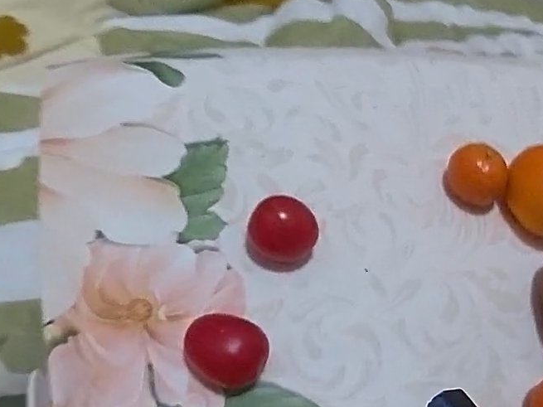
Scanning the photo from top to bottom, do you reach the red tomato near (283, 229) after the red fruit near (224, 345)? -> no
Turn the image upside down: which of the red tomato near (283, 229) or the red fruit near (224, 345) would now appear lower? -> the red tomato
